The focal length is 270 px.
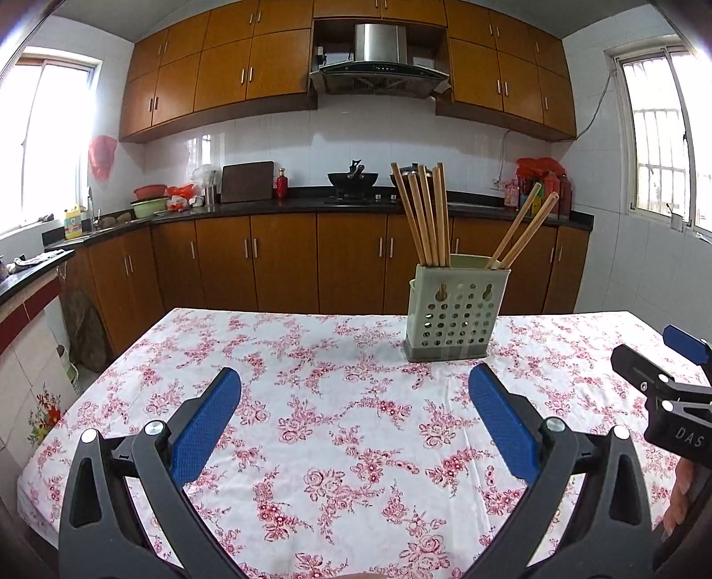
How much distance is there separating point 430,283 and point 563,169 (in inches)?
86.95

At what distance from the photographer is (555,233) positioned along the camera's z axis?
1424 millimetres

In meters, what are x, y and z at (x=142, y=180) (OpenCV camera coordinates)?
(-1.898, -0.975, 1.757)

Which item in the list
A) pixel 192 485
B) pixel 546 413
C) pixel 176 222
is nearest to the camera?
pixel 192 485

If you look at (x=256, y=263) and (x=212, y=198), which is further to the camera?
(x=212, y=198)

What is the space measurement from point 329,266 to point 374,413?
125.9 cm

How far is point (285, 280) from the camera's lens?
1.525 m

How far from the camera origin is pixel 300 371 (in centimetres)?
34.9

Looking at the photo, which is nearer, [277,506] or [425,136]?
[277,506]

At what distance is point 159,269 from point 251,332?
1.558 meters

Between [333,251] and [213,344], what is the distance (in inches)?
44.37

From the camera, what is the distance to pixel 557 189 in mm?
1481

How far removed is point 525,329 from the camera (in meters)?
0.450

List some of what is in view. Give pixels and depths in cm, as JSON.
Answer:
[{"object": "pale green perforated utensil holder", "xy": [454, 312], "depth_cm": 34.5}, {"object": "wok", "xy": [353, 178], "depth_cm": 146.9}, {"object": "floral tablecloth", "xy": [338, 401], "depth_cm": 29.8}]

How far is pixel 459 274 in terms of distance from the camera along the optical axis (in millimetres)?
321

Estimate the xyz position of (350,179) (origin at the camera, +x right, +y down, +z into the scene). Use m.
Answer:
(-0.027, -0.625, 1.481)

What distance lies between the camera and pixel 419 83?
135.7cm

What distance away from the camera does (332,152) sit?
1786 millimetres
